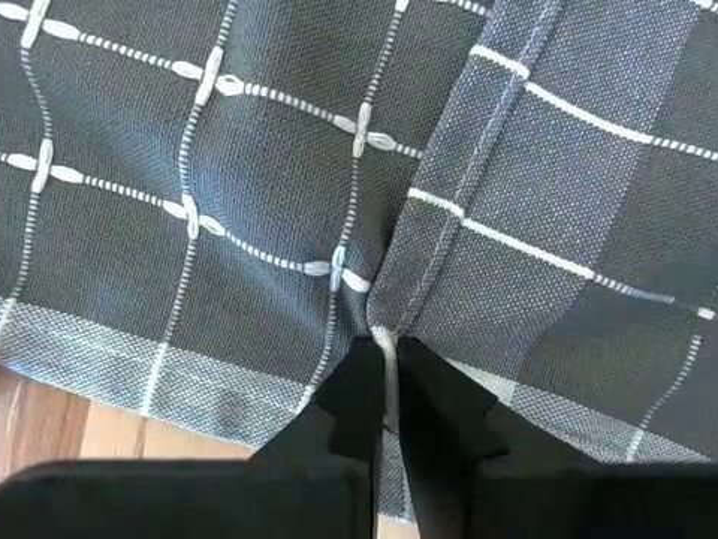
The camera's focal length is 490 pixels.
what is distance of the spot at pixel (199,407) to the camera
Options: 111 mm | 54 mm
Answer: 111 mm
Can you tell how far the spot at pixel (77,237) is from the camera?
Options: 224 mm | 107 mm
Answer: 107 mm
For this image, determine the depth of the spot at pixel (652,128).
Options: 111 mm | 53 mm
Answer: 111 mm
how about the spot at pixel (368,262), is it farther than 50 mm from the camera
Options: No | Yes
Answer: Yes
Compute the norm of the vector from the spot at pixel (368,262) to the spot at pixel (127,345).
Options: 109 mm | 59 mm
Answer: 59 mm
